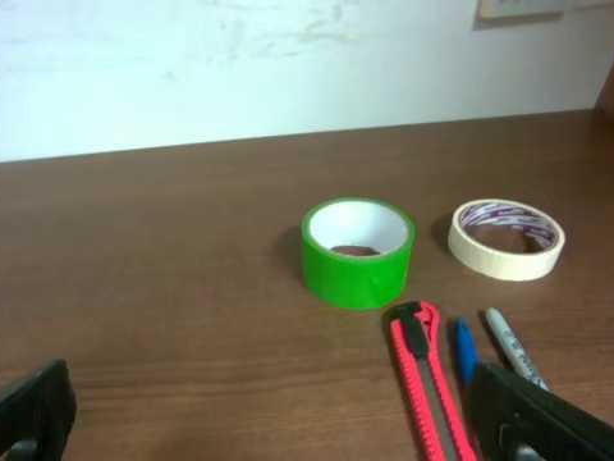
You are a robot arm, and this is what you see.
Along the line the hand is pointing, how far ahead of the fingertips does the blue pen lie (metres)?
Answer: 0.149 m
left or right of the gripper, the blue pen?
Answer: right
Left of the end effector or right of it, where's the red utility knife?
Answer: right
